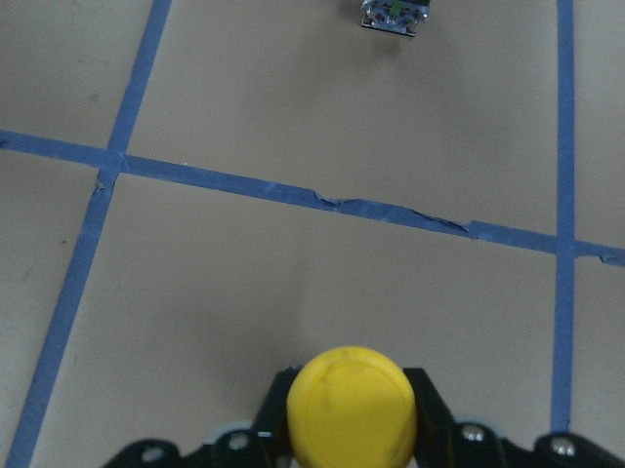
Please report the distance between the lens and the surface at (212, 448). No need to be exact. Spell it out.
=> One hundred thirteen millimetres
between the surface at (449, 43) and the surface at (327, 345) which is further from camera
=> The surface at (449, 43)
Give me the depth of the surface at (589, 126). No need to be exact. Spell it out.
=> Two hundred fifty-six millimetres
330 millimetres: is the surface at (276, 76) farther than that from the camera? Return a boolean.
=> False
Could you estimate how far the surface at (361, 182) is from the camera? No need to be exact. Spell it out.
=> Two hundred thirty-eight millimetres
Please compute the straight-line distance between the surface at (361, 182) and the surface at (327, 345). No need to be exact. Spell it out.
=> Eighty-five millimetres
What is the distance between the camera and the surface at (223, 337)? No need to be exact. Spell it out.
=> Two hundred fourteen millimetres
